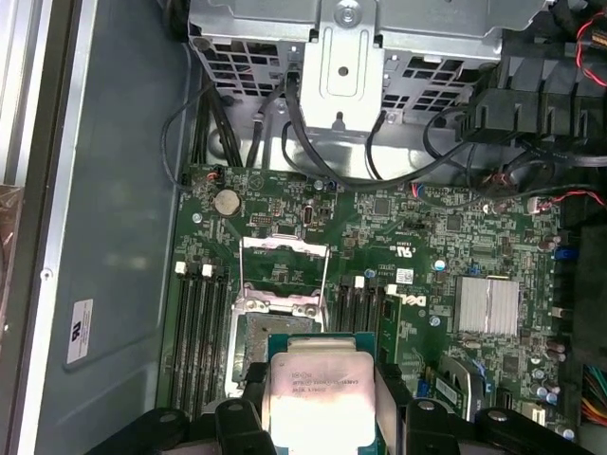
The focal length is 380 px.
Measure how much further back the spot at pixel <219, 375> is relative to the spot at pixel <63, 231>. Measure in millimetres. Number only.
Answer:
139
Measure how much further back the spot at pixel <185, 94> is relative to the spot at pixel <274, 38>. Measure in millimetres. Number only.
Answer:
71
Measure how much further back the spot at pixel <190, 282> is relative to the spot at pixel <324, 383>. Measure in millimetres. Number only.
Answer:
143
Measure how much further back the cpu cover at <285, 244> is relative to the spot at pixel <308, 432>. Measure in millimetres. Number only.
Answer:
146
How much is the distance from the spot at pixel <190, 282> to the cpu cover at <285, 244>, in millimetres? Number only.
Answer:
80
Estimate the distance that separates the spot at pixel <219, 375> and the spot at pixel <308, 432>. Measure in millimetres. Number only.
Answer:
158
